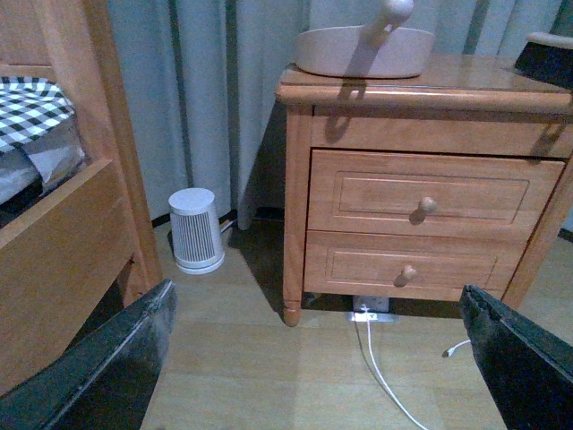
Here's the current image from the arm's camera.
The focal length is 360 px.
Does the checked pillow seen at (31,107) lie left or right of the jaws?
left

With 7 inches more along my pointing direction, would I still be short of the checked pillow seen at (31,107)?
Yes.

